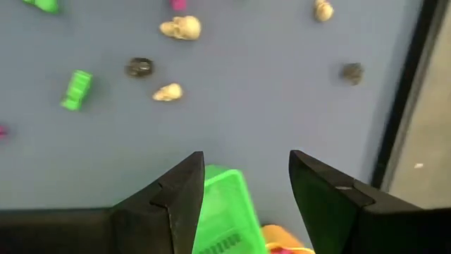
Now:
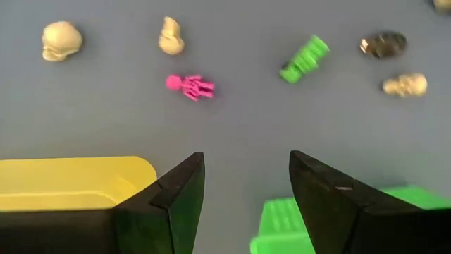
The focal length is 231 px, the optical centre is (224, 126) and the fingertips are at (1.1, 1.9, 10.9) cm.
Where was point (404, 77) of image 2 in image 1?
[161, 88]
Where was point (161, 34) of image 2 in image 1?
out of view
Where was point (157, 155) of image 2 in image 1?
out of view
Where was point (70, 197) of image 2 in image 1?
out of view
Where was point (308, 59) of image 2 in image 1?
[75, 91]
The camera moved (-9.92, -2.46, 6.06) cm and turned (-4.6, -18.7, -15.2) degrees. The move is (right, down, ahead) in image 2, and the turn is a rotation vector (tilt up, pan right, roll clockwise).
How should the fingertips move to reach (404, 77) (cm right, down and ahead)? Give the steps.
Same point in image 1: (161, 88)
Lens distortion: small
Corrected for the turn = (161, 88) rotated by (4.6, 18.7, 15.2) degrees = (251, 65)
Disparity in x = 251 - 404 = -153 px
Pixels from centre = 251 - 224 = 27 px
Depth = (focal length · move right - pixels from centre · move ahead) / disparity = (231 · (-9.92) - 27 · 6.06) / (-153) = (-2291.52 - 163.62) / (-153) = -2455.14 / (-153) = 16.0 cm
Right of the camera ≈ 12.7 cm
Down from the camera ≈ -3.4 cm
From the fingertips = (right, down, depth) - fingertips = (12.7, -3.4, 16.0) - (1.1, 1.9, 10.9) = (11.6, -5.3, 5.1) cm
If I closed now, would that point be between the fingertips? no
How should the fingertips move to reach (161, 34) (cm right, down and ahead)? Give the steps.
Same point in image 1: out of view, so can't triangulate
Depth ≈ 16.3 cm
Right of the camera = (x - centre x) · depth / focal length = (161 - 224) · 16.3 / 231 = -4.4 cm
Down from the camera = (y - centre y) · depth / focal length = (34 - 126) · 16.3 / 231 = -6.5 cm
From the fingertips = (right, down, depth) - fingertips = (-4.4, -6.5, 16.3) - (1.1, 1.9, 10.9) = (-5.5, -8.4, 5.4) cm
If I closed now, would that point be between the fingertips? no
